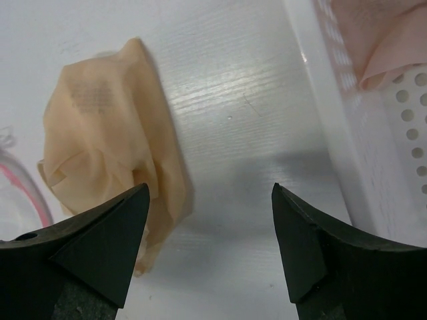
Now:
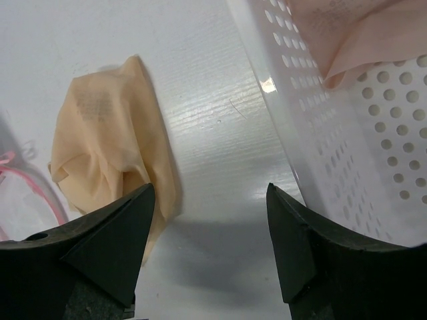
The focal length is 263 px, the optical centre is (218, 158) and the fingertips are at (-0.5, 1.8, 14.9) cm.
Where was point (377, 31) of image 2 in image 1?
[423, 28]
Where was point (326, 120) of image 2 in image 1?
[358, 123]
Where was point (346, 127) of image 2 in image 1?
[376, 132]
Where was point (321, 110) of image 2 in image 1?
[355, 112]
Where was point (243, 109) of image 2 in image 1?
[258, 105]
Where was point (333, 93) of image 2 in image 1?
[365, 95]
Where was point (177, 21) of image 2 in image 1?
[186, 0]
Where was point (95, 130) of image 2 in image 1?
[95, 124]
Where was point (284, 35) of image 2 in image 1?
[330, 25]
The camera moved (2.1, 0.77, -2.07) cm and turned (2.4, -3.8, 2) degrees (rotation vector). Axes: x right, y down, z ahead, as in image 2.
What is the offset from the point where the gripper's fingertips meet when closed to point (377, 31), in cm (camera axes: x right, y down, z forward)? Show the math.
In image 1: (423, 28)
Lens distortion: small
Corrected for the turn = (423, 28) rotated by (-2.4, 3.8, -2) degrees = (443, 27)
Parallax in x = 443 - 377 = 66 px
Pixels from centre = 443 - 218 = 225 px
Depth = (focal length * move right - pixels from centre * move ahead) / parallax = (263 * 2.1 - 225 * (-2.07)) / 66 = (552.3 - (-465.75)) / 66 = 1018.05 / 66 = 15.4 cm
Right of the camera ≈ 9.4 cm
Down from the camera ≈ -7.6 cm
Offset = (right, down, depth) - fingertips = (9.4, -7.6, 15.4) - (-0.5, 1.8, 14.9) = (9.9, -9.4, 0.5) cm
Between the fingers? no
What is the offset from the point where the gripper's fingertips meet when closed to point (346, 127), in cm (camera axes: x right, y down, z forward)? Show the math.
In image 1: (376, 132)
Lens distortion: small
Corrected for the turn = (376, 132) rotated by (-2.4, 3.8, -2) degrees = (399, 136)
Parallax in x = 399 - 346 = 53 px
Pixels from centre = 399 - 218 = 181 px
Depth = (focal length * move right - pixels from centre * move ahead) / parallax = (263 * 2.1 - 181 * (-2.07)) / 53 = (552.3 - (-374.67)) / 53 = 926.97 / 53 = 17.5 cm
Right of the camera = (x - centre x) * depth / focal length = (346 - 218) * 17.5 / 263 = 8.5 cm
Down from the camera = (y - centre y) * depth / focal length = (127 - 158) * 17.5 / 263 = -2.1 cm
Offset = (right, down, depth) - fingertips = (8.5, -2.1, 17.5) - (-0.5, 1.8, 14.9) = (9.0, -3.9, 2.6) cm
Between the fingers? no
